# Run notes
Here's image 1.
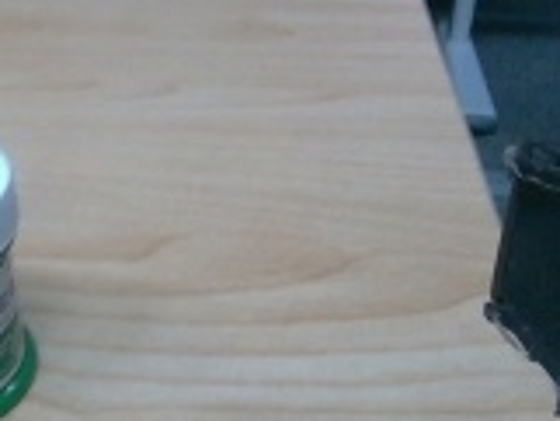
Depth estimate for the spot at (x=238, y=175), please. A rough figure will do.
10 in
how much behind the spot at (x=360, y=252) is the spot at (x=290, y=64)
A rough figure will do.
4 in
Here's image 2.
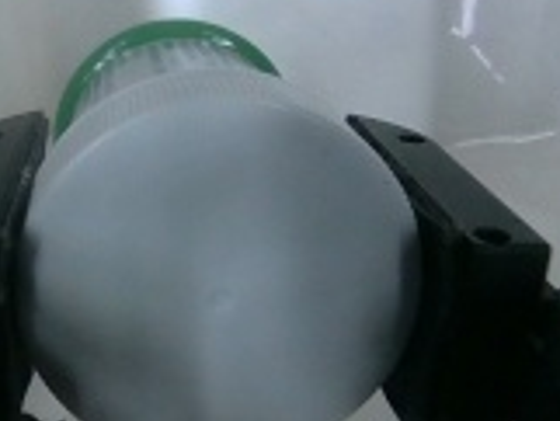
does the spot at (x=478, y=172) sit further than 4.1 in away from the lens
yes
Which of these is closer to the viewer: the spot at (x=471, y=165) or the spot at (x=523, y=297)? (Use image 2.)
the spot at (x=523, y=297)
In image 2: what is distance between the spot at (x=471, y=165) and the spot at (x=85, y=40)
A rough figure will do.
5 in
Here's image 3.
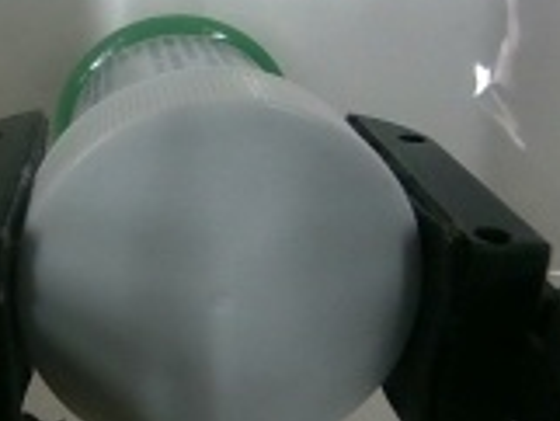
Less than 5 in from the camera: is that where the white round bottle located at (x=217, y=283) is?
yes
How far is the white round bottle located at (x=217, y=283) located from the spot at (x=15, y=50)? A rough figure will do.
4 in
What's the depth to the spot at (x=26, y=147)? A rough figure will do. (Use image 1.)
10 in
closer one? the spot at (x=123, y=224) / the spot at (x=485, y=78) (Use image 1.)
the spot at (x=123, y=224)
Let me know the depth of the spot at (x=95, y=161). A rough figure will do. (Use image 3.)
3 in
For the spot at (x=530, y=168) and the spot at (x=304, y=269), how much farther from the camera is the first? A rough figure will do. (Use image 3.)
4 in
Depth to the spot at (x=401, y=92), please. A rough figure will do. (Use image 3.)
6 in
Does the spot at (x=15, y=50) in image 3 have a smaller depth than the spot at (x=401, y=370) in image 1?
yes
